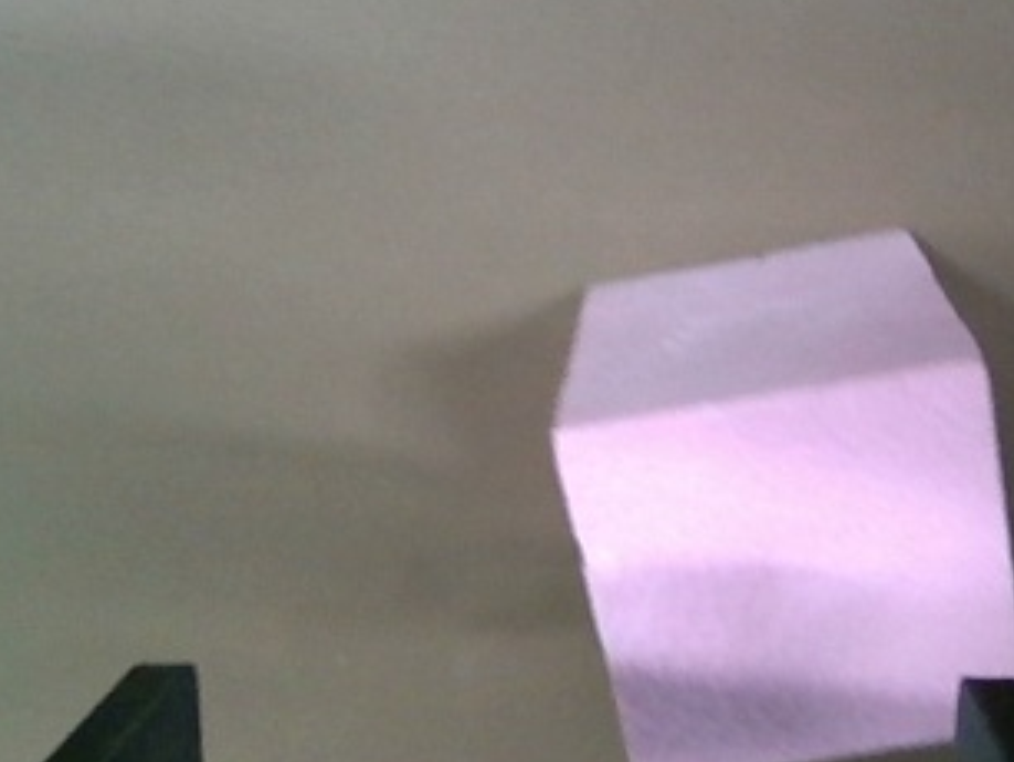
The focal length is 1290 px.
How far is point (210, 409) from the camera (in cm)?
24.1
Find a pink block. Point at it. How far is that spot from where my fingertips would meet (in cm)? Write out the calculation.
Where the fingertips would meet: at (579, 741), depth ≈ 16.4 cm
Pink block: at (777, 458), depth ≈ 17.4 cm
Forward = object depth - fingertip depth = 17.4 - 16.4 = 1.0 cm
Right of the fingertips ≈ 2.6 cm
Down from the fingertips ≈ -3.5 cm
Straight-line distance = √(forward² + right² + down²) = √(1.0² + 2.6² + (-3.5)²) = 4.5 cm
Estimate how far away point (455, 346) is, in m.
0.24
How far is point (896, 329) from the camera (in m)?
0.19
